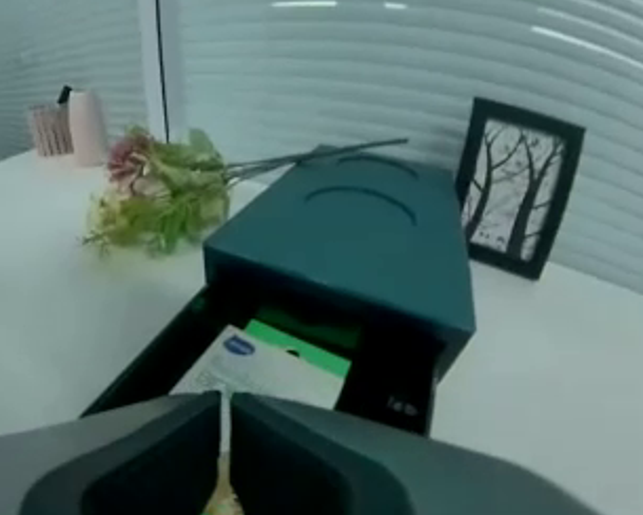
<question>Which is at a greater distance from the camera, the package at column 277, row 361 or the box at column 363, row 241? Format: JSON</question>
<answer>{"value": "box"}</answer>
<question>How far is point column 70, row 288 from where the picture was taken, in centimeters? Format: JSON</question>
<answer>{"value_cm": 21.6}</answer>
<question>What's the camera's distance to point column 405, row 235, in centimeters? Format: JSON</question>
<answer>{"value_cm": 22.4}</answer>
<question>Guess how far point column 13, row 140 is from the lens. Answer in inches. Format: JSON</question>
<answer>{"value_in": 22.6}</answer>
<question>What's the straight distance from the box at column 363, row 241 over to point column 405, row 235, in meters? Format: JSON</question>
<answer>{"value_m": 0.034}</answer>
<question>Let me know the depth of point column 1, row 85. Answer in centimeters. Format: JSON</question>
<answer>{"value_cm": 48.7}</answer>
